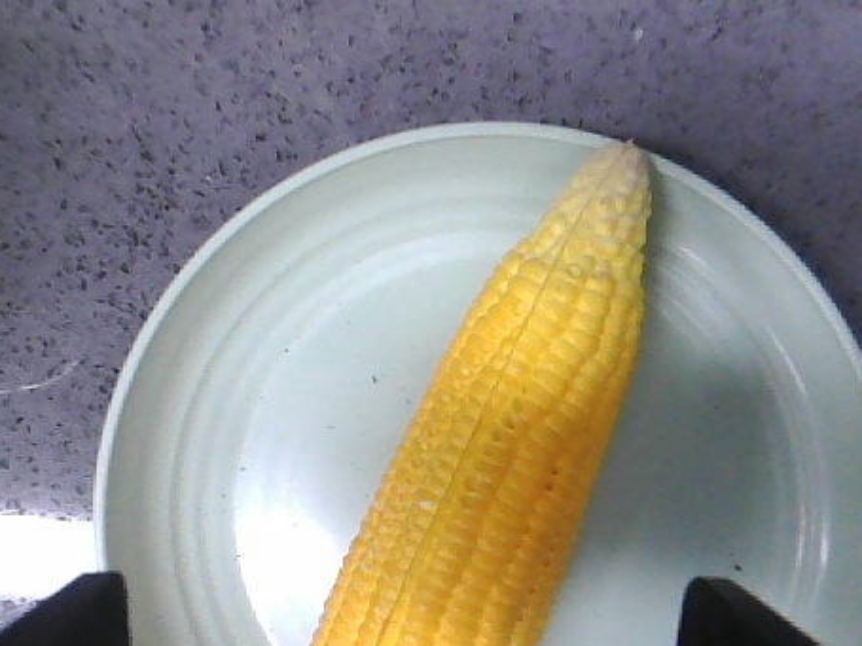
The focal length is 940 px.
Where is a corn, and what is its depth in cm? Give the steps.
Position in the image: (455, 563)
Endpoints: (388, 469), (573, 546)
Span in pixels = √((573 − 388)² + (546 − 469)²) = 200 px
Real span ≈ 4.8 cm
Depth = focal length × real span / span in pixels = 940 × 4.8 / 200 = 22.6 cm
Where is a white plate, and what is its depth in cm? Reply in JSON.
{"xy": [279, 368], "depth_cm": 25.3}
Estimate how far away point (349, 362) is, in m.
0.25
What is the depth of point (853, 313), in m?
0.26
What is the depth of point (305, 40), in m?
0.26
